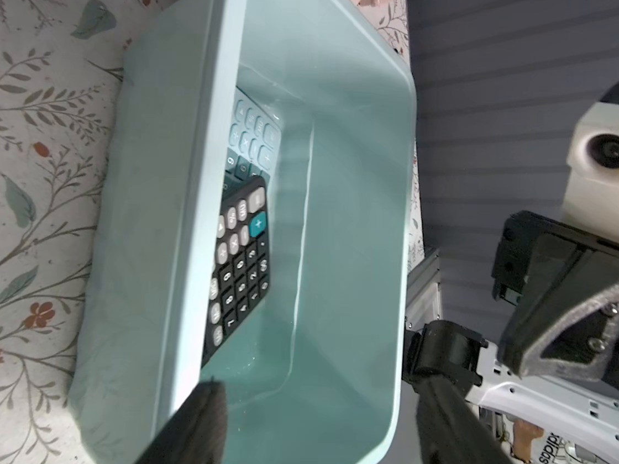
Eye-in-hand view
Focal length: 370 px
> left shift needed to align gripper with the black calculator at <241, 264>? Yes or no?
Yes
> Forward gap along the approach axis between gripper tips and the black calculator at <241, 264> (inches)? Use a full sentence.
Counting only the direction the gripper points, the black calculator at <241, 264> is ahead of the jaw tips by 7.4 in.
